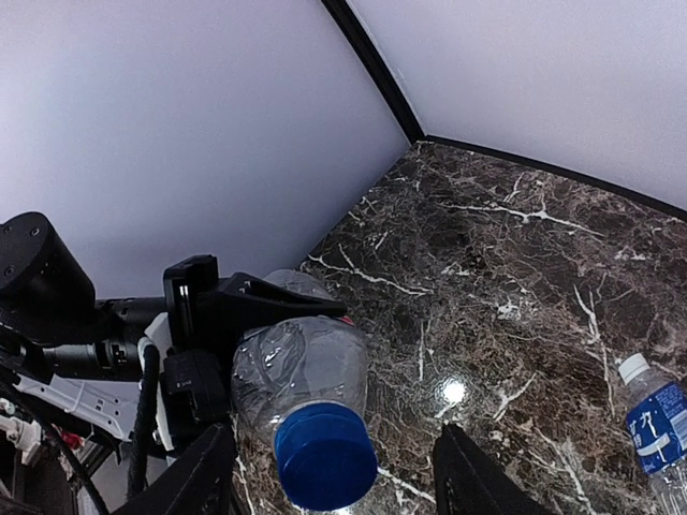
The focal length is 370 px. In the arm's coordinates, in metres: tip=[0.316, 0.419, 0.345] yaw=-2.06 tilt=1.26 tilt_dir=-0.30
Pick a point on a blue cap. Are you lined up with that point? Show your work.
Blue cap: pixel (323, 445)
Going straight down, the gripper lands at: (337, 445)
Offset right in the picture ≈ -0.004 m
Offset up in the picture ≈ 0.000 m
Picture right, in the arm's axes = (cos(yaw), sin(yaw)) = (cos(-2.06), sin(-2.06)) = (-0.470, -0.883)
Picture up, in the arm's axes = (-sin(yaw), cos(yaw)) = (0.883, -0.470)
Move = offset right × picture right + offset up × picture up = -0.004 × (-0.470, -0.883) + 0.000 × (0.883, -0.470) = (0.002, 0.004) m
Target = tip + move = (0.316, 0.419) + (0.002, 0.004) = (0.318, 0.423) m
Length of the move = √(0.002² + 0.004²) = 0.004 m
Lined up (within 0.02 m)? 0.004 < 0.02, so yes
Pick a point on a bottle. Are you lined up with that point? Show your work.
Bottle: pixel (298, 378)
Going straight down, the gripper lands at: (337, 445)
Offset right in the picture ≈ -0.032 m
Offset up in the picture ≈ 0.039 m
Picture right, in the arm's axes = (cos(yaw), sin(yaw)) = (cos(-2.06), sin(-2.06)) = (-0.470, -0.883)
Picture up, in the arm's axes = (-sin(yaw), cos(yaw)) = (0.883, -0.470)
Move = offset right × picture right + offset up × picture up = -0.032 × (-0.470, -0.883) + 0.039 × (0.883, -0.470) = (0.049, 0.010) m
Target = tip + move = (0.316, 0.419) + (0.049, 0.010) = (0.365, 0.429) m
Length of the move = √(0.049² + 0.010²) = 0.050 m
Lined up (within 0.02 m)? 0.050 ≥ 0.02, so no
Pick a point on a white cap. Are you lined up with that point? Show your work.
White cap: pixel (636, 364)
Going straight down, the gripper lands at: (337, 445)
Offset right in the picture ≈ 0.168 m
Offset up in the picture ≈ 0.080 m
Picture right, in the arm's axes = (cos(yaw), sin(yaw)) = (cos(-2.06), sin(-2.06)) = (-0.470, -0.883)
Picture up, in the arm's axes = (-sin(yaw), cos(yaw)) = (0.883, -0.470)
Move = offset right × picture right + offset up × picture up = 0.168 × (-0.470, -0.883) + 0.080 × (0.883, -0.470) = (-0.008, -0.186) m
Target = tip + move = (0.316, 0.419) + (-0.008, -0.186) = (0.308, 0.233) m
Length of the move = √((-0.008)² + (-0.186)²) = 0.186 m
Lined up (within 0.02 m)? 0.186 ≥ 0.02, so no
